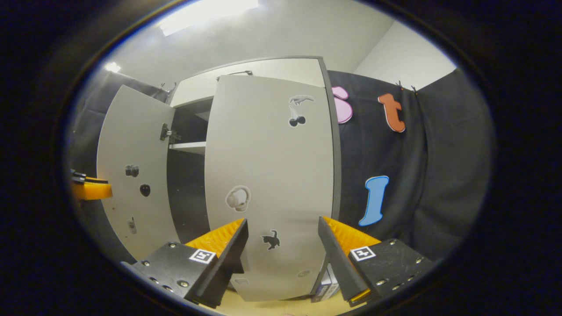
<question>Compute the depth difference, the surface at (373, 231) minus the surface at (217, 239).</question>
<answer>0.477 m</answer>
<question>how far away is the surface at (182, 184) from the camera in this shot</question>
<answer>0.427 m</answer>
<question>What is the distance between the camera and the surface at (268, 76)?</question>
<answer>0.327 m</answer>
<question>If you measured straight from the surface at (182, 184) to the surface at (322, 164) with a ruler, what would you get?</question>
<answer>0.487 m</answer>
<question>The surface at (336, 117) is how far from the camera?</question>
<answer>0.295 m</answer>
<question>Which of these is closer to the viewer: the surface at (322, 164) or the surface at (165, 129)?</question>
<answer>the surface at (322, 164)</answer>
